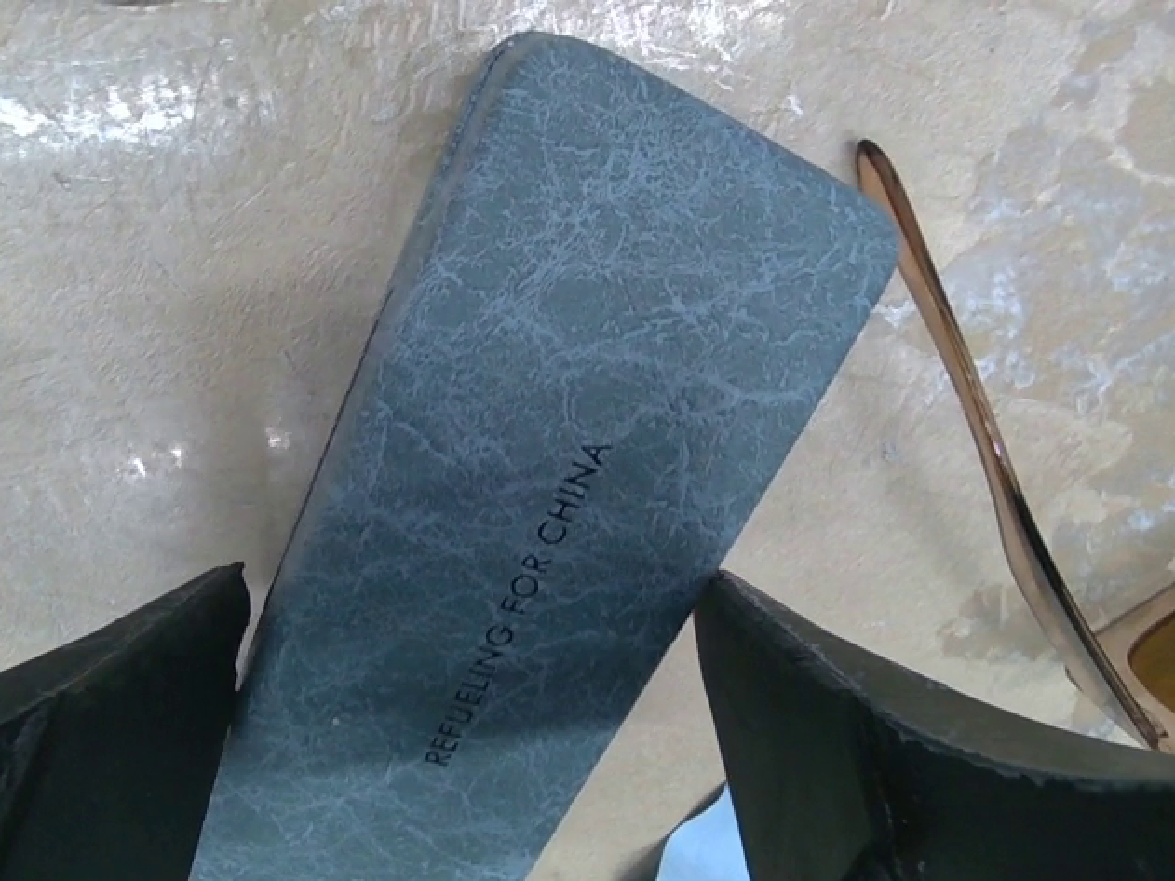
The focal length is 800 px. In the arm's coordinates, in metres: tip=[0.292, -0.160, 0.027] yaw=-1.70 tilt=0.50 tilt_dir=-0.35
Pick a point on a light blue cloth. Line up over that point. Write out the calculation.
Light blue cloth: at (695, 839)
Going straight down, the gripper lands at: (470, 585)
Error right in the image ≈ 0.059 m
Error up in the image ≈ -0.091 m
Image right, in the arm's axes = (cos(yaw), sin(yaw)) = (cos(-1.70), sin(-1.70)) = (-0.129, -0.992)
Image up, in the arm's axes = (-sin(yaw), cos(yaw)) = (0.992, -0.129)
Move = error right * image right + error up * image up = 0.059 * (-0.129, -0.992) + (-0.091) * (0.992, -0.129) = (-0.098, -0.047) m
Target = tip + move = (0.292, -0.160) + (-0.098, -0.047) = (0.194, -0.207) m
Distance to move = sqrt((-0.098)^2 + (-0.047)^2) = 0.109 m
Lined up to begin with (within 0.02 m)? 0.109 >= 0.02, so no
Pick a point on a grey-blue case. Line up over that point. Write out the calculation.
Grey-blue case: at (641, 278)
Going straight down, the gripper lands at: (470, 585)
Error right in the image ≈ 0.024 m
Error up in the image ≈ 0.059 m
Image right, in the arm's axes = (cos(yaw), sin(yaw)) = (cos(-1.70), sin(-1.70)) = (-0.129, -0.992)
Image up, in the arm's axes = (-sin(yaw), cos(yaw)) = (0.992, -0.129)
Move = error right * image right + error up * image up = 0.024 * (-0.129, -0.992) + 0.059 * (0.992, -0.129) = (0.055, -0.031) m
Target = tip + move = (0.292, -0.160) + (0.055, -0.031) = (0.347, -0.191) m
Distance to move = sqrt(0.055^2 + (-0.031)^2) = 0.063 m
Lined up to begin with (within 0.02 m)? 0.063 >= 0.02, so no
